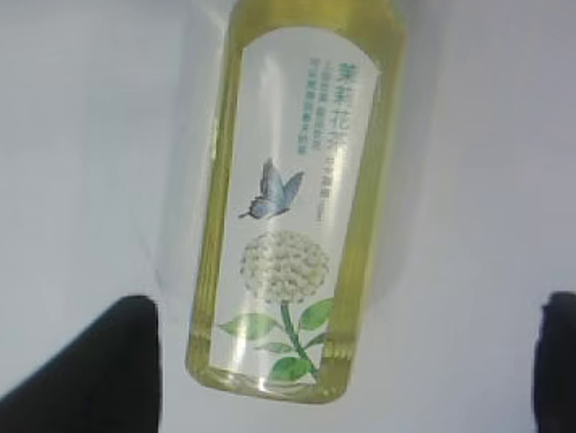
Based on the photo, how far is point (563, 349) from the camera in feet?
0.349

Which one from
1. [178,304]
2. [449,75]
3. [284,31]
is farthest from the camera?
[178,304]

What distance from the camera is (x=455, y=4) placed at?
0.295 metres

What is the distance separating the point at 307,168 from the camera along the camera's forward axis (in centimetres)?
25.2

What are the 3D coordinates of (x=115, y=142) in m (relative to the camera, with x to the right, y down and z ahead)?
(-0.068, -0.029, 0.317)

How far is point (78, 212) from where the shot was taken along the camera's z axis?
0.326 m

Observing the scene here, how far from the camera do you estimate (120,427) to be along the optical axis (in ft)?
0.343

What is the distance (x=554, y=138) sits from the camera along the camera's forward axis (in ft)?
1.008

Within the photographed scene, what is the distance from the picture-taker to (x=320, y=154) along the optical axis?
25.1 centimetres

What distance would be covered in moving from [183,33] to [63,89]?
0.052 metres

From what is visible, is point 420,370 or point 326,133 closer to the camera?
point 326,133

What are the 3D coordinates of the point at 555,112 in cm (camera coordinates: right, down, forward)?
(10.5, -4.1, 30.4)

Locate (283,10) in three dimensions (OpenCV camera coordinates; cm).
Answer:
(-0.2, -6.5, 24.6)

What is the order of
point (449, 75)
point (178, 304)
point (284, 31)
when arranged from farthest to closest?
point (178, 304), point (449, 75), point (284, 31)

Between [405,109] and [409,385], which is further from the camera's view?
[409,385]

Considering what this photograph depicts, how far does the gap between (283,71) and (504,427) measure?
0.191 meters

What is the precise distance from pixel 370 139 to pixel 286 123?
28mm

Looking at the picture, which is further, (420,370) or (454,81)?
(420,370)

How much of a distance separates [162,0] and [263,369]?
0.464 feet

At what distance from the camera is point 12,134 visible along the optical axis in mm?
318

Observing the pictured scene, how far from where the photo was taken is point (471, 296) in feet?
1.075

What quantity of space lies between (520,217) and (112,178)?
164 millimetres

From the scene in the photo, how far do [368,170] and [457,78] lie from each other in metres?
0.069
